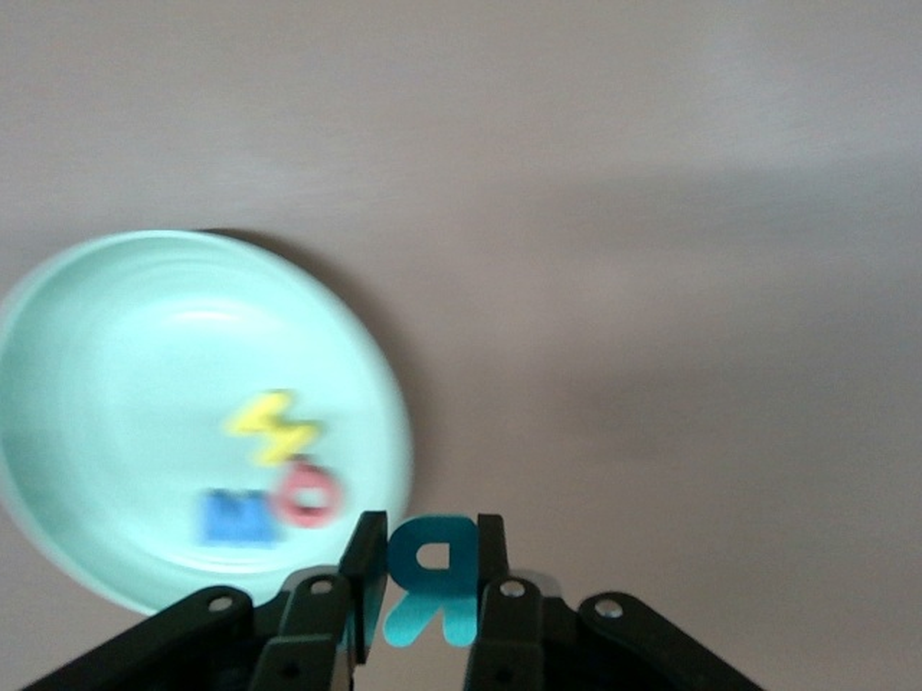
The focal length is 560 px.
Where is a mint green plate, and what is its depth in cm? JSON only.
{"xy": [131, 346], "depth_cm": 27.1}
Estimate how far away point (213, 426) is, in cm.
28.0
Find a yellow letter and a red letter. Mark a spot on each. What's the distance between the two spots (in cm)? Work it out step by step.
Yellow letter: at (272, 426), depth ≈ 27.3 cm
Red letter: at (307, 495), depth ≈ 28.5 cm
Offset across the image ≈ 3.9 cm
Depth offset = 28.5 - 27.3 = 1.2 cm
Straight-line distance = sqrt(offset across the image^2 + depth offset^2) = sqrt(3.9^2 + 1.2^2) = 4.1 cm
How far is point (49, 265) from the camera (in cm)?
26.9
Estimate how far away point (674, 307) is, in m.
0.260
